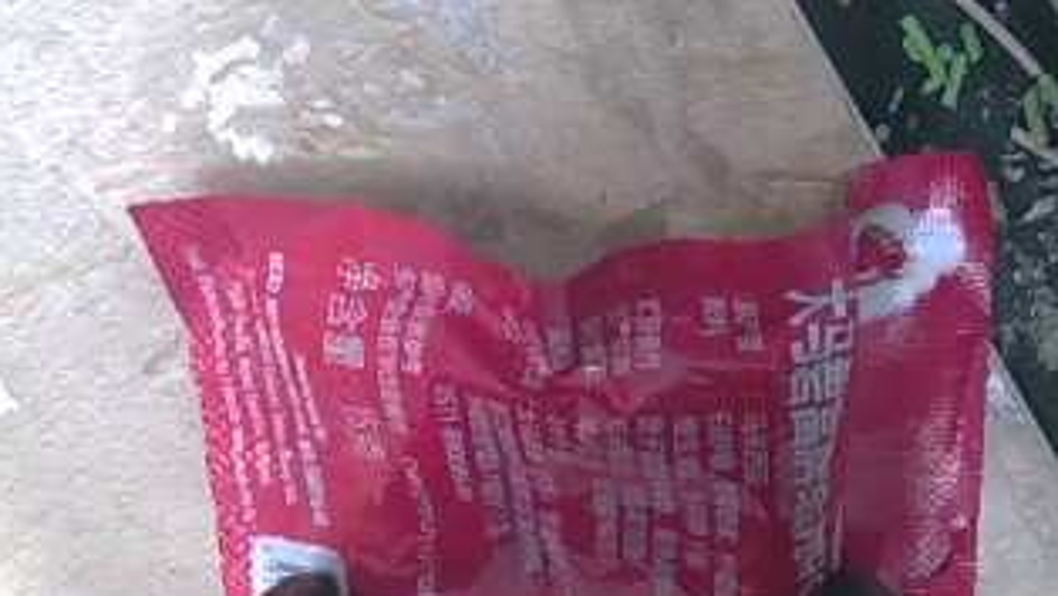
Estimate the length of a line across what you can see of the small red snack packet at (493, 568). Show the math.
True span ≈ 7.9 cm
Edge pixels: (228, 584), (975, 540)
Apparent span = √((975 − 228)² + (584 − 540)²) = 748 px
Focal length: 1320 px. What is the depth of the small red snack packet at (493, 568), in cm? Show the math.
Distance = focal length × true span / apparent span = 1320 × 7.9 / 748 = 13.9 cm
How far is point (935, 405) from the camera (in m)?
0.127
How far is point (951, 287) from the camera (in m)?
0.124
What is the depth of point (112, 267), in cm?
14.0
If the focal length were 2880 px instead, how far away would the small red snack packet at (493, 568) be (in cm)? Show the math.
Distance = focal length × true span / apparent span = 2880 × 7.9 / 748 = 30.4 cm
